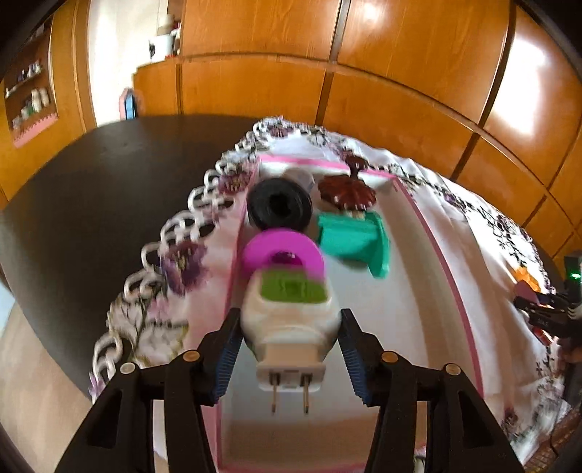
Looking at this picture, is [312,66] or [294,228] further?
[312,66]

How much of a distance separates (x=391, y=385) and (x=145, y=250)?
0.220 metres

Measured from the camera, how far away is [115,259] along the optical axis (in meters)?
0.173

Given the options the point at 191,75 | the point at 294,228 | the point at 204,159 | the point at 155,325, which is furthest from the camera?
the point at 191,75

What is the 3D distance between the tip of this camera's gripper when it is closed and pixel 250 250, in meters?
0.047

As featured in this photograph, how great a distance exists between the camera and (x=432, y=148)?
42.2cm

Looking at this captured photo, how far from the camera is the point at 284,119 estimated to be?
443 mm

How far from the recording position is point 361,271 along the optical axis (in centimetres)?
19.7

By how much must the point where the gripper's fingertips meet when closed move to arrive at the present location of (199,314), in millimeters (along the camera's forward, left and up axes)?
(23, 67, -11)

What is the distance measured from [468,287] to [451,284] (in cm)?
8.5

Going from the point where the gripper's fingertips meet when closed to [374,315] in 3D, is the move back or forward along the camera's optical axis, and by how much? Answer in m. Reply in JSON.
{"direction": "forward", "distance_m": 0.039}

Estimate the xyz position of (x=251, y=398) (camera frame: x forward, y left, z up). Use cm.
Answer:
(12.2, 2.4, -9.3)

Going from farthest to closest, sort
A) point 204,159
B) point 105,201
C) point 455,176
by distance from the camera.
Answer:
1. point 455,176
2. point 204,159
3. point 105,201

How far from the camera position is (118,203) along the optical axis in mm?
226

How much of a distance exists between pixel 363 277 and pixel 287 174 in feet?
0.393

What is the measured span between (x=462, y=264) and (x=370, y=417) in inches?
9.10

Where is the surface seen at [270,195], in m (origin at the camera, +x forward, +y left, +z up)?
(0.190, 0.017, 0.051)

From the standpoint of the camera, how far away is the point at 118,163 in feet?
0.953

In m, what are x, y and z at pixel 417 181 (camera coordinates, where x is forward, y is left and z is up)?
(0.348, -0.236, 0.135)

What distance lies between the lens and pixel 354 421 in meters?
0.115

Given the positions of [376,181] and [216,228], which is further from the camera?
[376,181]

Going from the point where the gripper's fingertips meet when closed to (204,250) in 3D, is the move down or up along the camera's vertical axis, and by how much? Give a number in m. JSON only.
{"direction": "up", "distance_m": 0.038}

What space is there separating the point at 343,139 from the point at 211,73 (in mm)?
369

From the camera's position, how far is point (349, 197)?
21.4 centimetres

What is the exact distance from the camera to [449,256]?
0.237 meters

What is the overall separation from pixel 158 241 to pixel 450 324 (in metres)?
0.288

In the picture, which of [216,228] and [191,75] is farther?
[191,75]
